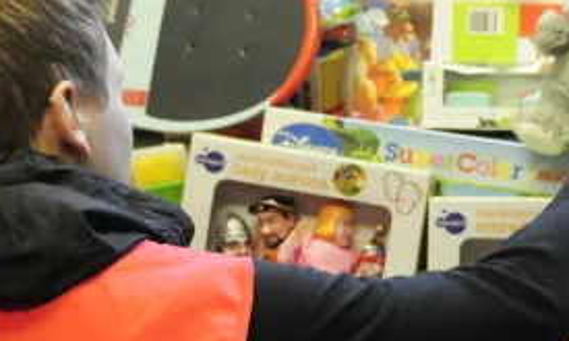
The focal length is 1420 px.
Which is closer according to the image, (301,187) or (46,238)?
(46,238)

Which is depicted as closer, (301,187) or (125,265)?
(125,265)

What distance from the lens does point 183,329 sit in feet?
3.15

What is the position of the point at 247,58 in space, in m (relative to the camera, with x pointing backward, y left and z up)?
(-1.73, 0.05, 0.14)

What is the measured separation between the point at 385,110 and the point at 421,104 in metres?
0.06

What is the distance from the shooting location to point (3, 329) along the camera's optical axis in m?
0.97

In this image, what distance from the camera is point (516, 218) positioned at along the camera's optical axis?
1465 millimetres

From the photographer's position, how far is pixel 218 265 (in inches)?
38.7

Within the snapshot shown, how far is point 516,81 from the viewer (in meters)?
1.68

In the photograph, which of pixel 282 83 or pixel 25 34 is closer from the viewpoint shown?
pixel 25 34

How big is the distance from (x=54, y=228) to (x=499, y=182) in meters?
0.71

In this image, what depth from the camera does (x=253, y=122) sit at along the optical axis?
1.73 m

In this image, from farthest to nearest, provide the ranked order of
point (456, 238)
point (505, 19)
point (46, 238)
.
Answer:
1. point (505, 19)
2. point (456, 238)
3. point (46, 238)

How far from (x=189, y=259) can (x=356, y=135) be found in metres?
0.62

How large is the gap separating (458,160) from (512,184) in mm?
65

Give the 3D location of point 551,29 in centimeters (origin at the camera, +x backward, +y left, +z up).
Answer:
(-150, -28, 15)

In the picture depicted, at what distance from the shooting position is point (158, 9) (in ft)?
5.86

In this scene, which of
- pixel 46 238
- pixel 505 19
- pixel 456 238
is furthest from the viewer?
pixel 505 19

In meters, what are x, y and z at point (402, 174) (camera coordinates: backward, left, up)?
(-1.52, -0.13, 0.00)

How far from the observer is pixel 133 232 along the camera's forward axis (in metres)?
1.01

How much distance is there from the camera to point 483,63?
5.68 ft

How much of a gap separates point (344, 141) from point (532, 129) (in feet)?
0.74

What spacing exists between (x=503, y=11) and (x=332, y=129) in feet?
1.02
